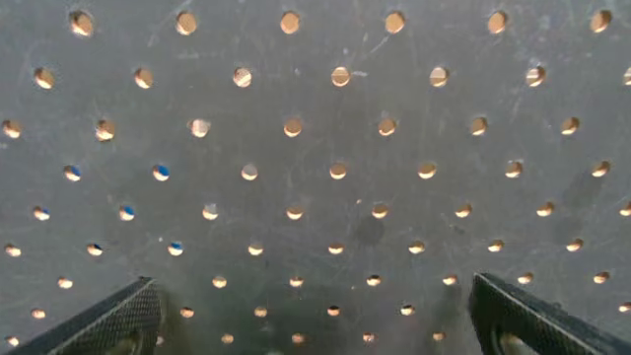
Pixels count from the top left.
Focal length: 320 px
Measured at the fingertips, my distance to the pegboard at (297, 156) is 43 mm.
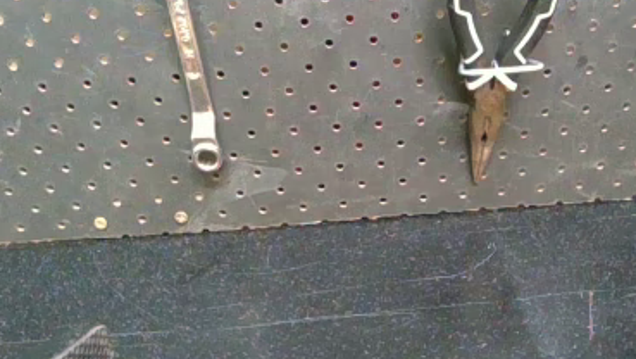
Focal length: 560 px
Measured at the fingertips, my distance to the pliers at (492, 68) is 243 mm.
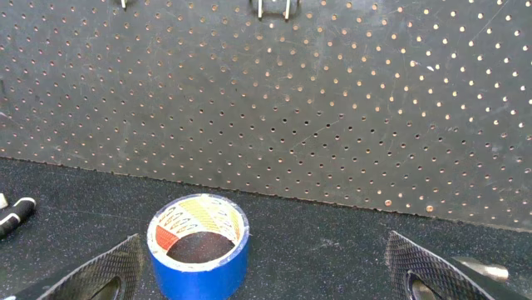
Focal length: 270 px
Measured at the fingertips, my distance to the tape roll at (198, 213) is 209 mm.
